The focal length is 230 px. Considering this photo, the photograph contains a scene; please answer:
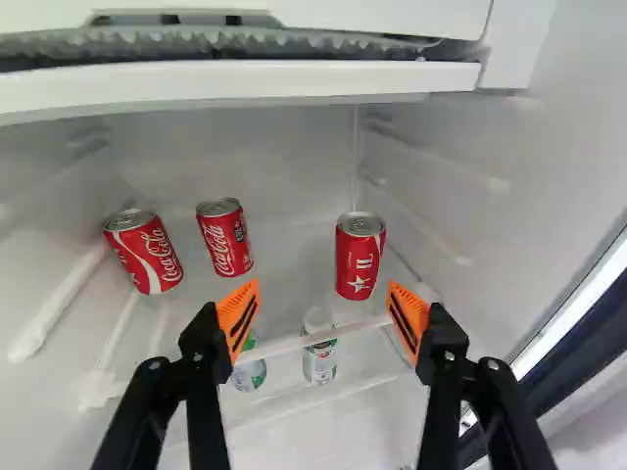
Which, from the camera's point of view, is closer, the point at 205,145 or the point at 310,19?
the point at 310,19

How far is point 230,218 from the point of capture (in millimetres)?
293

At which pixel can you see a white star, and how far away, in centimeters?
[359, 283], 28.4 centimeters

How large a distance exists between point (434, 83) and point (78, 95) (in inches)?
7.76

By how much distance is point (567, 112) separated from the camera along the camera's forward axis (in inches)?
5.79

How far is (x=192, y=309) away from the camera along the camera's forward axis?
463 millimetres

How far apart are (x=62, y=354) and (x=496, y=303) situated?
1.318ft

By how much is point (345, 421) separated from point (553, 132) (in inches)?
22.78

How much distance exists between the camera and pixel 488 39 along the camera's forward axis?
141 millimetres

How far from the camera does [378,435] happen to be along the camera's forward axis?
0.477 metres

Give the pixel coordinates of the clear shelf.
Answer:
(284, 343)

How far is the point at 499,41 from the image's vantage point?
0.470 ft

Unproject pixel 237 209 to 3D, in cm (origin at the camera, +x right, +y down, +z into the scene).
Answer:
(-10.9, -4.6, 30.0)

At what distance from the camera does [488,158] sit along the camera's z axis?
0.206 meters

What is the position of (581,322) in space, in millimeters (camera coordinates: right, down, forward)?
(191, 58, 167)

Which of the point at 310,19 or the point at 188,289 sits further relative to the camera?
the point at 188,289

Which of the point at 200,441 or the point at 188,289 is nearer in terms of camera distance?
the point at 200,441

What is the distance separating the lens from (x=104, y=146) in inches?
11.87

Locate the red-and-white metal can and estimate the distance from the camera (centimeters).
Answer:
(144, 252), 27.5 centimeters

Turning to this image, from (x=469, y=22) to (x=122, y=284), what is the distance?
41.9cm

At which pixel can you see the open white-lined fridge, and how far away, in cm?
[274,147], 40.1 cm
